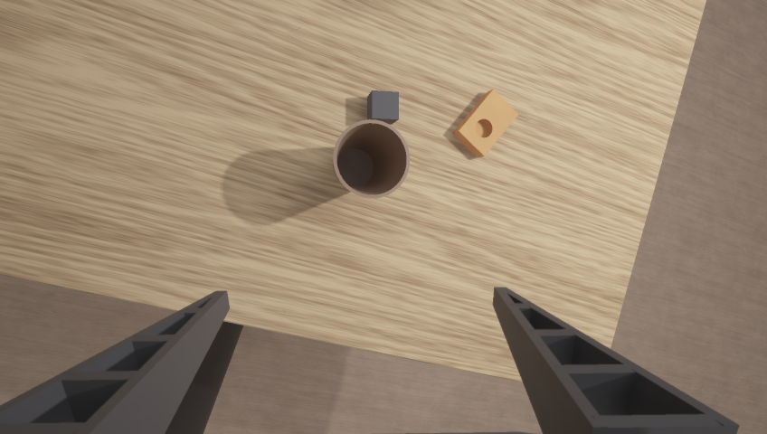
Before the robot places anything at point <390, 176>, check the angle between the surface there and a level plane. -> about 84 degrees
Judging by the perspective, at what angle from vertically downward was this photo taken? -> about 13 degrees
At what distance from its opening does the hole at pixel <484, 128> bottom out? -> about 11 mm
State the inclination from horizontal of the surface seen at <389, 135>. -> about 84 degrees
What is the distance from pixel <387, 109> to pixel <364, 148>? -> about 47 mm
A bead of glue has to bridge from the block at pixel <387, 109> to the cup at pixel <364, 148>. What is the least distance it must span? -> about 25 mm
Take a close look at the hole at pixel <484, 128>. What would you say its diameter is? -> about 21 mm
